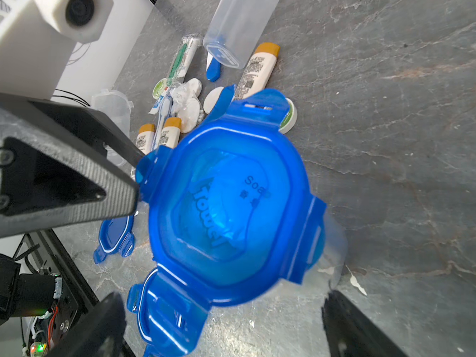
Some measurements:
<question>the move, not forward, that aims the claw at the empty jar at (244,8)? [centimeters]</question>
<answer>right: 2.5 and up: 12.4</answer>
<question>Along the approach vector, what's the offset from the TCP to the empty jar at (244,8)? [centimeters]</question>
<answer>34.4</answer>
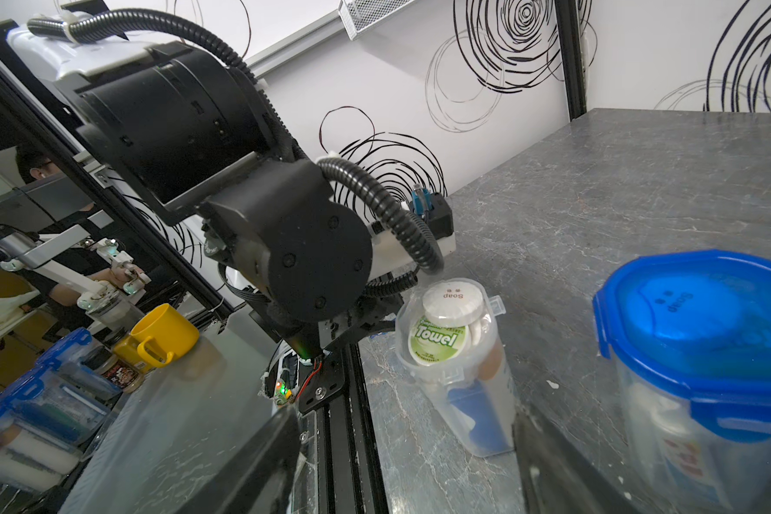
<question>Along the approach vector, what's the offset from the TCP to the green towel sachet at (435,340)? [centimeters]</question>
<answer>9.4</answer>
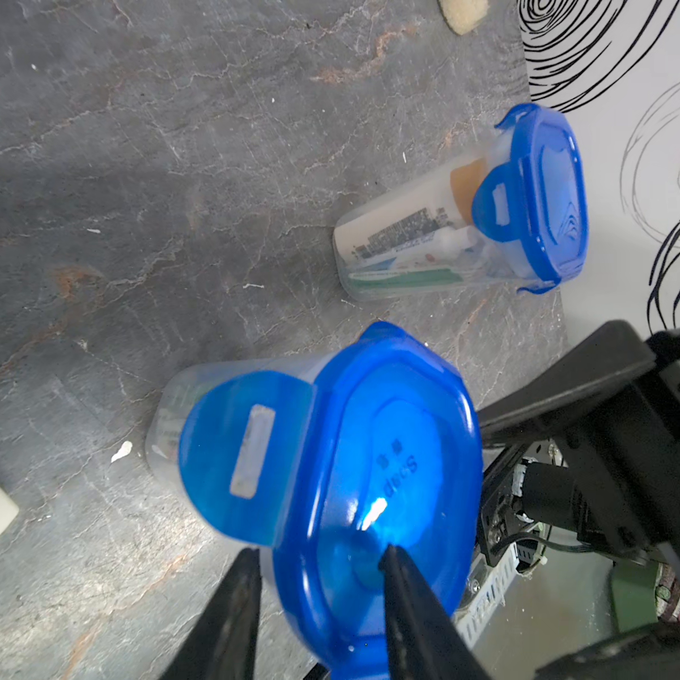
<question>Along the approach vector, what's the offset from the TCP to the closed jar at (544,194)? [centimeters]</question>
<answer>13.1</answer>
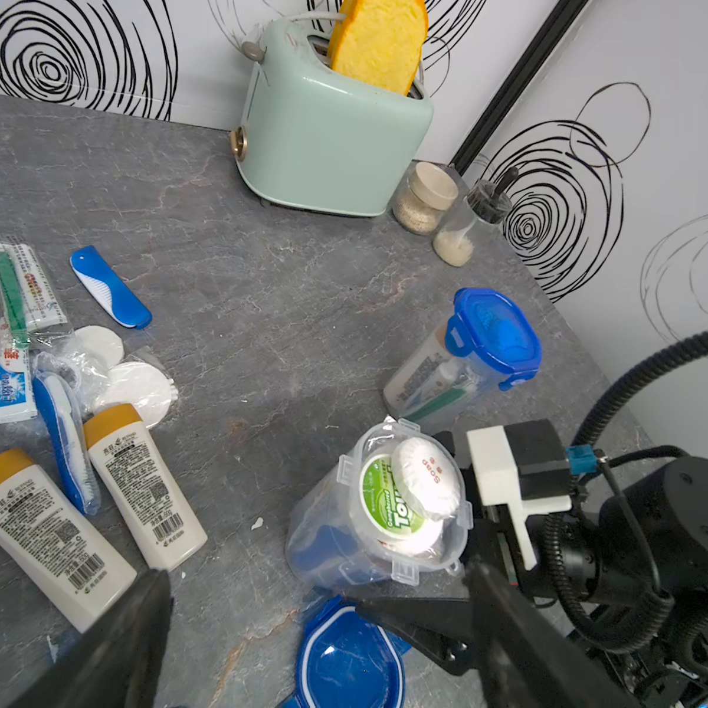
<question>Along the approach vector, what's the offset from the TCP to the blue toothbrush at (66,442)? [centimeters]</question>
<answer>16.5</answer>
